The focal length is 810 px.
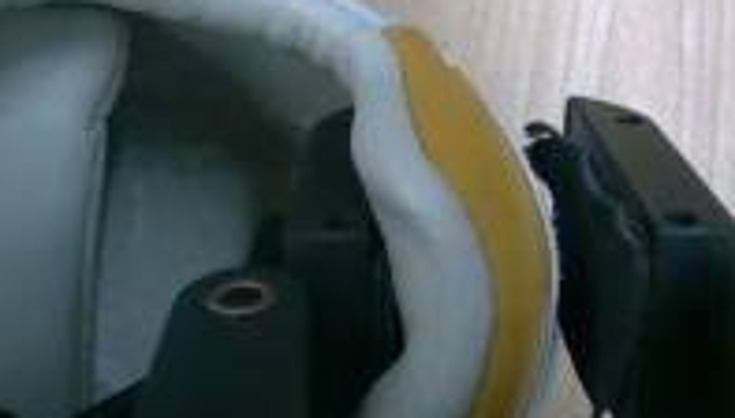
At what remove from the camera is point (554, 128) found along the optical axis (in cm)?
13.0

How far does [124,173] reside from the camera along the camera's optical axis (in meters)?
0.121

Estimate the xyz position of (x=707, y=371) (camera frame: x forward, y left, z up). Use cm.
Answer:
(8.2, -3.5, -1.7)

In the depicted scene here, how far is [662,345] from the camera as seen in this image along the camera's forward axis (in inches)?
3.17

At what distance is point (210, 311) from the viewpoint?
75 mm

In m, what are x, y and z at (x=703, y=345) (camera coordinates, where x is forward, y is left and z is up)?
(0.081, -0.034, -0.014)

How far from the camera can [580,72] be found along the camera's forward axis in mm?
133

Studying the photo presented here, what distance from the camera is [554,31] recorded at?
13.4 cm

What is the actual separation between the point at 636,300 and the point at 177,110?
0.239 feet

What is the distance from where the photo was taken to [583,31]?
5.25 inches

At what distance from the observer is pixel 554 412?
0.423ft

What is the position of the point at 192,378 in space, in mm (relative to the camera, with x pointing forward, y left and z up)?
(67, 14, -14)

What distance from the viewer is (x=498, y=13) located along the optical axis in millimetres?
134
